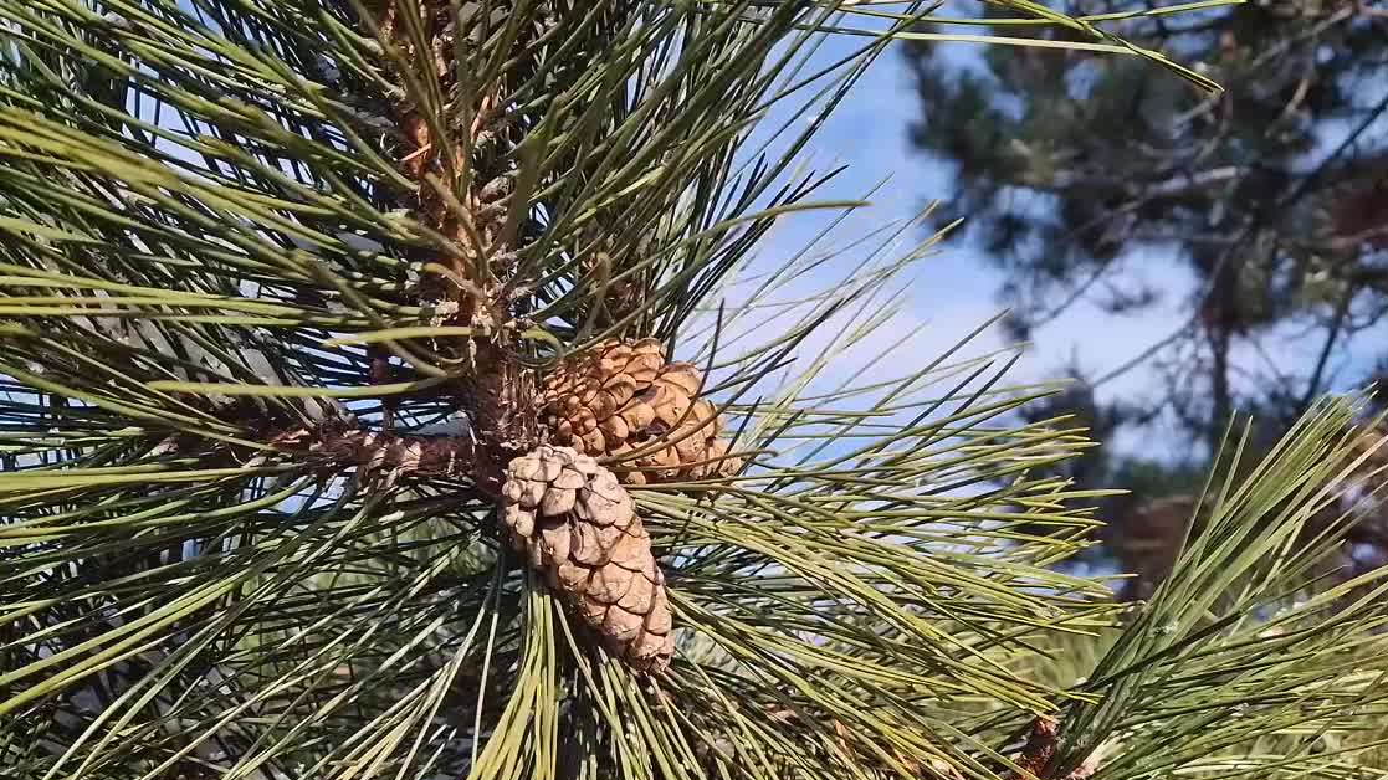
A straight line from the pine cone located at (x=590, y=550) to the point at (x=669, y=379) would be 6 cm long.
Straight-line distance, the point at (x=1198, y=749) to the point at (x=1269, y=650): 3 cm.
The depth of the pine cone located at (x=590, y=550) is 39 cm.
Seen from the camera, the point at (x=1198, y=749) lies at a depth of 44 cm.
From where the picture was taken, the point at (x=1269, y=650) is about 44 cm away.
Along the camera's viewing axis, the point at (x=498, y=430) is 40 cm out.
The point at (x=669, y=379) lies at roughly 42 cm from the camera.
